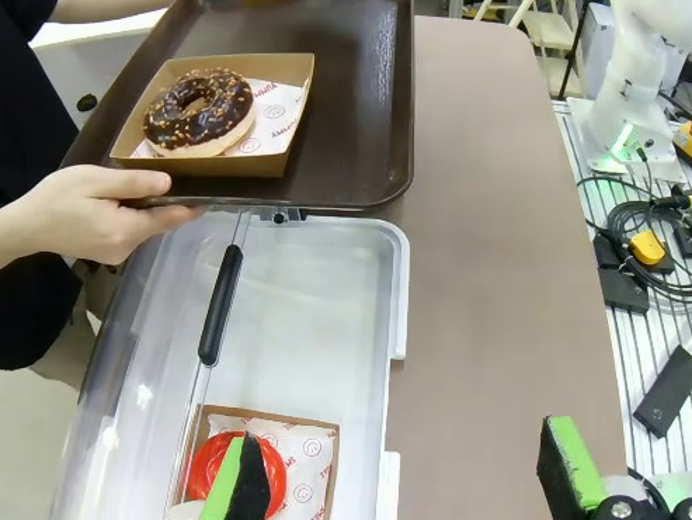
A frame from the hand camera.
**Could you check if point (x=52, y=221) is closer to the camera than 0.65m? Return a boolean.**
True

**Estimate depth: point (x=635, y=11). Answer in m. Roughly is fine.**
0.72m.

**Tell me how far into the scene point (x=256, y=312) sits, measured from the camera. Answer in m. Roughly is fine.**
0.56m.

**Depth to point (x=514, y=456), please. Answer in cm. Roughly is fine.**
47cm.

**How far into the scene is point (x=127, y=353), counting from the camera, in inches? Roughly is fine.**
20in.

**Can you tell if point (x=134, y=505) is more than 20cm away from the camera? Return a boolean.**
True

